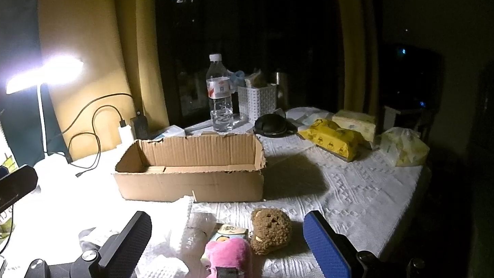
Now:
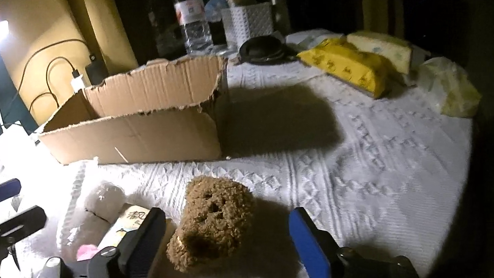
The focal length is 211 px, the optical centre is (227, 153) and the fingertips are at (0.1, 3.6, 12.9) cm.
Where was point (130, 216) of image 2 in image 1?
[224, 229]
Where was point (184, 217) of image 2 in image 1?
[258, 227]
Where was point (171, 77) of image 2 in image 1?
[219, 145]
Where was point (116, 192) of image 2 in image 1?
[212, 217]
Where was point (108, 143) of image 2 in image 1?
[188, 188]
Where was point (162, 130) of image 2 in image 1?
[233, 183]
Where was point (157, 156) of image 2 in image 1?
[221, 198]
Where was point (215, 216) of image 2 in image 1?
[276, 224]
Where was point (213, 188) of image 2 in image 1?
[270, 212]
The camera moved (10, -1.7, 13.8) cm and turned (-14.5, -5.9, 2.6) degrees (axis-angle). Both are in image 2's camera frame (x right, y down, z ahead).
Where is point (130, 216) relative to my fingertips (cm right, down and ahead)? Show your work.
Match in image 1: (224, 229)
Lens distortion: too large to triangulate
Estimated depth ~ 13.9 cm
Right of the camera ~ -7.2 cm
Down from the camera ~ 4.7 cm
Offset = (right, down, depth) - fingertips = (-7.2, 4.7, 13.9) - (0.1, 3.6, 12.9) = (-7.3, 1.1, 1.0) cm
If I closed now, would that point be between the fingertips? no
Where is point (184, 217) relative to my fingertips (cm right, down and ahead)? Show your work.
Match in image 1: (258, 227)
Lens distortion: small
Without the rotation = (258, 227) rotated by (14.5, 5.9, -2.6) degrees = (281, 170)
Disparity in x = 281 - 184 = 97 px
Pixels from centre = 281 - 227 = 54 px
Depth = (focal length * move right - pixels from centre * move ahead) / disparity = (211 * 10 - 54 * 13.8) / 97 = (2110 - 745.2) / 97 = 1364.8 / 97 = 14.1 cm
Right of the camera ~ -3.0 cm
Down from the camera ~ 4.4 cm
Offset = (right, down, depth) - fingertips = (-3.0, 4.4, 14.1) - (0.1, 3.6, 12.9) = (-3.1, 0.8, 1.2) cm
If I closed now, would that point be between the fingertips? maybe
